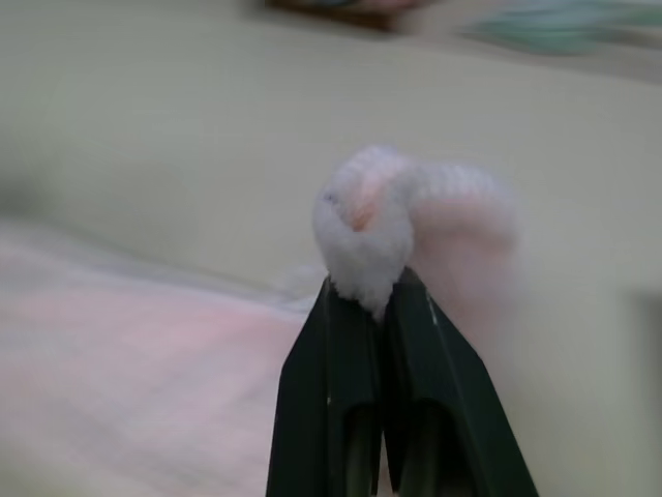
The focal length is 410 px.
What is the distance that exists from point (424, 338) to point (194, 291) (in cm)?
21.1

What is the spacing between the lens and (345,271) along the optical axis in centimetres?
7.2

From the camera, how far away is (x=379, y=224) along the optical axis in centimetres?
8.0

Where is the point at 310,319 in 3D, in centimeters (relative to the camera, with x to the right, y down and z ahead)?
(-0.3, 1.2, 6.9)

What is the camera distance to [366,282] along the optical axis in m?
0.070

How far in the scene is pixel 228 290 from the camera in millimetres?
250

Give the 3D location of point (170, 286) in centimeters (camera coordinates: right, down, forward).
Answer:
(-9.8, 2.4, 25.5)

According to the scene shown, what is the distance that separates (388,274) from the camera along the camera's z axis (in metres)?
0.072

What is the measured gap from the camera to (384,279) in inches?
2.81

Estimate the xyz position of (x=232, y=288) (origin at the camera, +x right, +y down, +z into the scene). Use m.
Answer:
(-0.057, 0.025, 0.250)

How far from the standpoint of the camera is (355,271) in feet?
0.235

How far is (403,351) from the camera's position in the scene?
6.3 cm

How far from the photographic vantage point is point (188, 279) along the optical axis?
25.8 cm
